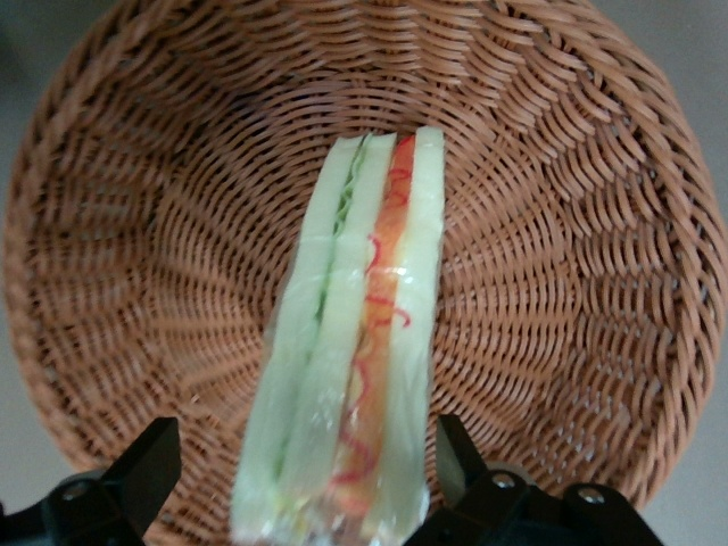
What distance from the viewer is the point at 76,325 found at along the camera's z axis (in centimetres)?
20.4

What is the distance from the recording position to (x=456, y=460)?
0.122 metres

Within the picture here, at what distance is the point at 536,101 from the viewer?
17.9 cm

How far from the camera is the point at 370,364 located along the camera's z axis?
0.485 ft

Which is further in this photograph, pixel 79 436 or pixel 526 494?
pixel 79 436

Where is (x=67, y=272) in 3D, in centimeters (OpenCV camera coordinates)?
(-13.4, -0.3, 19.7)

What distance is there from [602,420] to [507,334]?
0.056 metres

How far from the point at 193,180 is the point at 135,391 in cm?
11.1

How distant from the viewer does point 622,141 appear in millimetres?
166

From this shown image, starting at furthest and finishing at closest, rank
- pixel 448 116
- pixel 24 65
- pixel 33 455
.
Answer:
pixel 33 455 → pixel 24 65 → pixel 448 116

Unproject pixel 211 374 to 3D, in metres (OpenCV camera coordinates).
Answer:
(-0.084, 0.051, 0.236)

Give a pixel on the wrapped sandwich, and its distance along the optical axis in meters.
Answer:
(358,342), 0.150 meters

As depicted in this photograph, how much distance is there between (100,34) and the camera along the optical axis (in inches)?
6.26

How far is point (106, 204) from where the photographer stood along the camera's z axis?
0.654 feet

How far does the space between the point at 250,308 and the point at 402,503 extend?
130mm

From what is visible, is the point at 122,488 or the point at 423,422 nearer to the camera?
the point at 122,488

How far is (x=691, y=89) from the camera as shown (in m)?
0.196

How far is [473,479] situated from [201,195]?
17.8 cm
